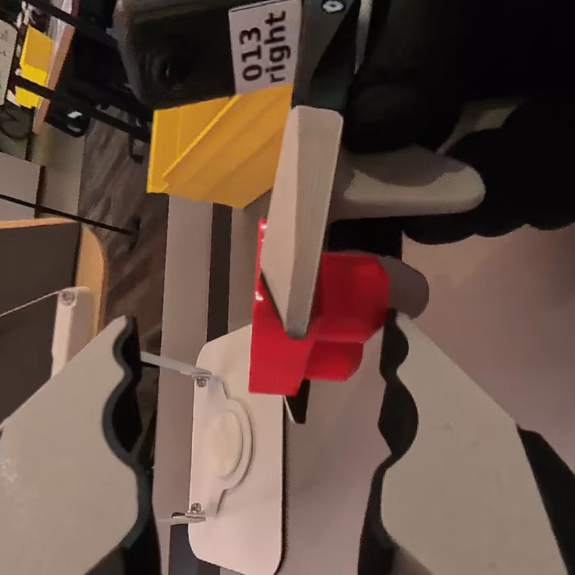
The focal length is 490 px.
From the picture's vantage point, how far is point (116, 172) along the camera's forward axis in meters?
3.990

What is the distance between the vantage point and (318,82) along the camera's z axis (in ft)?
0.480

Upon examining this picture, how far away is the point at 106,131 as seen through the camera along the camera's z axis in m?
4.592

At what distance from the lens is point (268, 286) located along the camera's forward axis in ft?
0.424

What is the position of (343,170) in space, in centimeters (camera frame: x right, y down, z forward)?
(1.5, -3.2, 14.6)

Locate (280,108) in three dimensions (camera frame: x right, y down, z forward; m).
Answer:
(-0.007, -0.124, 0.377)

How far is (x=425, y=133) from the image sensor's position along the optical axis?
159 mm

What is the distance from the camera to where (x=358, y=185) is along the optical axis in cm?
14.3

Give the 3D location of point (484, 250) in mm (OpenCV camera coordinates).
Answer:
(111, -18, 289)

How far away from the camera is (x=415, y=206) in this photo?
0.461 ft

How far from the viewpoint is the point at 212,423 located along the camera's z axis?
1.555ft

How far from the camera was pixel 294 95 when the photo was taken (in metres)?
0.143
